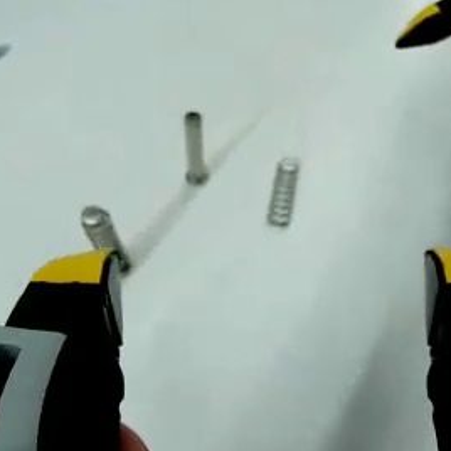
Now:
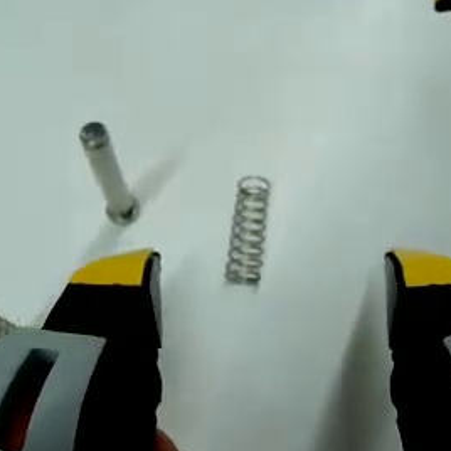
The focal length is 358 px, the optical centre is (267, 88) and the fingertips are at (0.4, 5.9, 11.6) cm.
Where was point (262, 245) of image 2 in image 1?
[290, 209]
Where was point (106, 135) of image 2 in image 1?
[200, 120]
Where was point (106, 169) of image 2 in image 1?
[195, 143]
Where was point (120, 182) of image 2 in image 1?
[200, 154]
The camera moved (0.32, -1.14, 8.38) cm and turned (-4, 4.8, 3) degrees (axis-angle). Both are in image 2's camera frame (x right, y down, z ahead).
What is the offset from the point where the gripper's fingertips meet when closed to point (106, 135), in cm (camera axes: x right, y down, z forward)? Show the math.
Same point in image 1: (200, 120)
Lens distortion: too large to triangulate
Depth ~ 12.2 cm
Right of the camera ~ -6.0 cm
Down from the camera ~ 1.7 cm
Offset = (right, down, depth) - fingertips = (-6.0, 1.7, 12.2) - (0.4, 5.9, 11.6) = (-6.4, -4.2, 0.6) cm
Between the fingers? no
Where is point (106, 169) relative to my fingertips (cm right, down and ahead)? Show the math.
Same point in image 1: (195, 143)
Lens distortion: too large to triangulate
Depth ~ 12.8 cm
Right of the camera ~ -6.3 cm
Down from the camera ~ 3.2 cm
Offset = (right, down, depth) - fingertips = (-6.3, 3.2, 12.8) - (0.4, 5.9, 11.6) = (-6.7, -2.7, 1.2) cm
Between the fingers? no
